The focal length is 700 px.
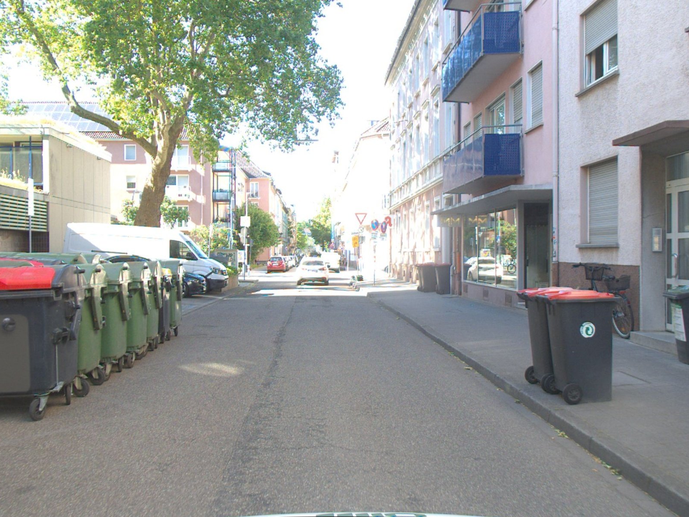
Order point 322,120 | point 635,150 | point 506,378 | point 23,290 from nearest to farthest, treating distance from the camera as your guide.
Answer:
point 23,290 → point 506,378 → point 635,150 → point 322,120

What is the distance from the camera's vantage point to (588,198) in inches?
524

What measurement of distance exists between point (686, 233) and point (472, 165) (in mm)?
8524

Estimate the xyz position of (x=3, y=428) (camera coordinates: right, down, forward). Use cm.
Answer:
(-321, 152, 650)

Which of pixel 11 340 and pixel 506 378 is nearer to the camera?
pixel 11 340

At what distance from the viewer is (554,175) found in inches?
573

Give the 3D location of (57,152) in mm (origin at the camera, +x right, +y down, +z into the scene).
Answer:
(-13946, -4897, 33556)

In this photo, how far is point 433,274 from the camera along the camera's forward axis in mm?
27161

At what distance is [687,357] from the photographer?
8877 millimetres

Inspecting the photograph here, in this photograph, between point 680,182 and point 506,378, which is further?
point 680,182

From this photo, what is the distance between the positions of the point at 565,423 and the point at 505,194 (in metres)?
9.52

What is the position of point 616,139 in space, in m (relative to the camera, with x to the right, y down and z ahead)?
(4.60, -1.91, 11.79)

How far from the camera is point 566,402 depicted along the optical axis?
7.06 m

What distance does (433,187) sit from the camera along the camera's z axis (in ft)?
96.4

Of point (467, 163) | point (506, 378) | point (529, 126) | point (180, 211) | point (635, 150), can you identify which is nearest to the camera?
point (506, 378)

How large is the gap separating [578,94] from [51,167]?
26.8 m

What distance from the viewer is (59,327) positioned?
685 cm

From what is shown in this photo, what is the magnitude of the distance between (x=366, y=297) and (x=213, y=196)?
43580 mm

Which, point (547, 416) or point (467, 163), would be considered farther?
point (467, 163)

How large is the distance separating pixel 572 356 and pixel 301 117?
1142 inches

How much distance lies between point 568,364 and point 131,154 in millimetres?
65377

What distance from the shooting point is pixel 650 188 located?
1062 cm

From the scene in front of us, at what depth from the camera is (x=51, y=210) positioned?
3273 cm
